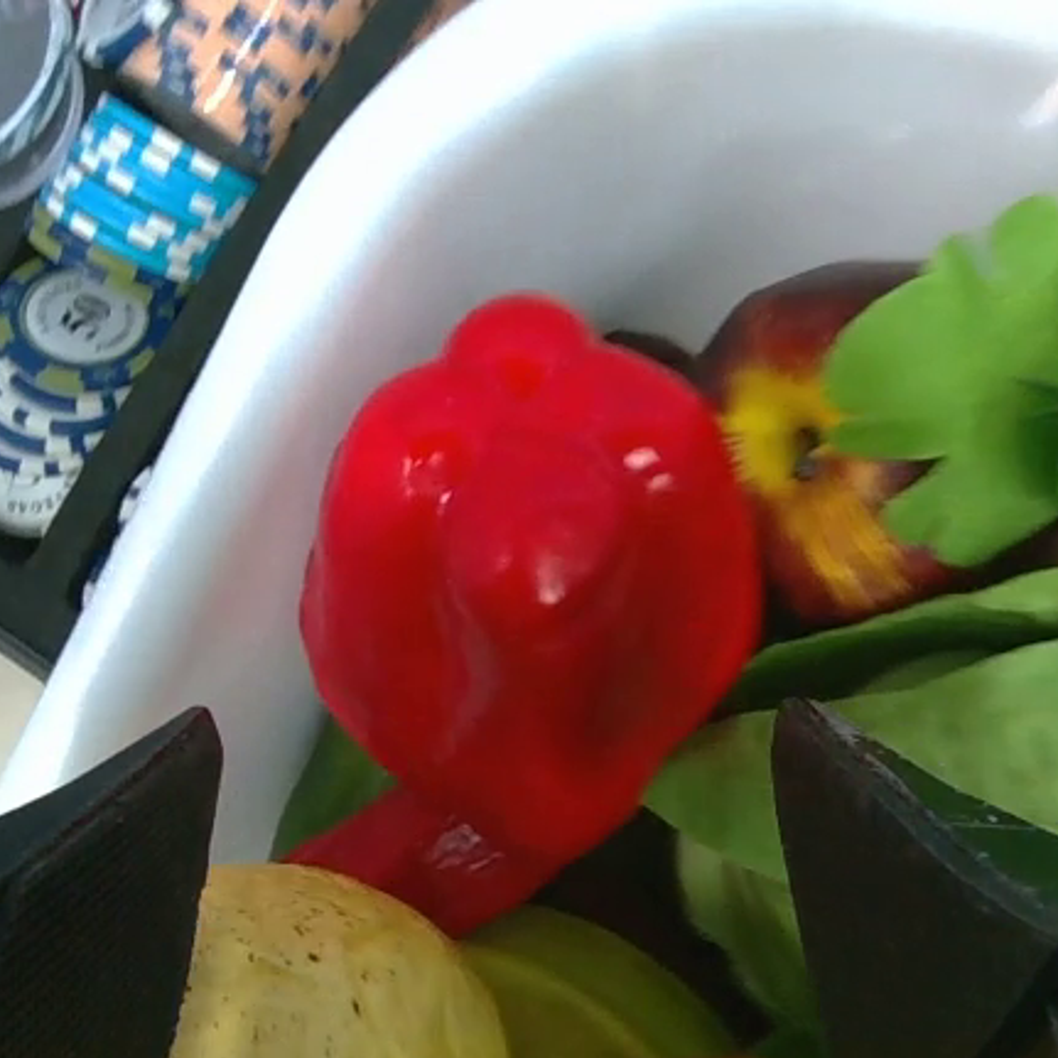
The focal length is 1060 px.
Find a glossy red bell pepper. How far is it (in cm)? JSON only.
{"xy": [533, 570], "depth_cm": 12.9}
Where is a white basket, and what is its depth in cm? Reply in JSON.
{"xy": [619, 153], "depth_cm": 15.1}
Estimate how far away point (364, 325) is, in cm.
14.7
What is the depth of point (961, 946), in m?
0.088
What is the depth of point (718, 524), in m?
0.142
